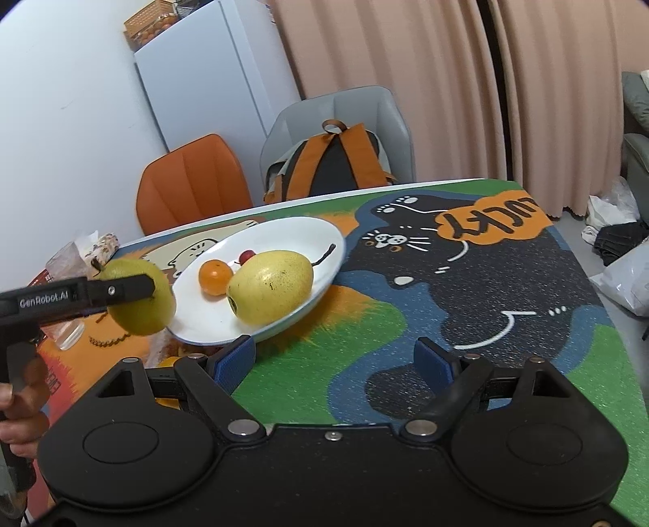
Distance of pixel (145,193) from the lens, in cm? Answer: approximately 101.6 cm
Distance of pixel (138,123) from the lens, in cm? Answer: approximately 99.2 cm
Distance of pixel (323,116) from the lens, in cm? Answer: approximately 83.3 cm
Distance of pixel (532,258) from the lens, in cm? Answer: approximately 25.2 cm
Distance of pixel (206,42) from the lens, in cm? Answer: approximately 83.9 cm
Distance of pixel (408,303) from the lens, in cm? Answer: approximately 25.8 cm
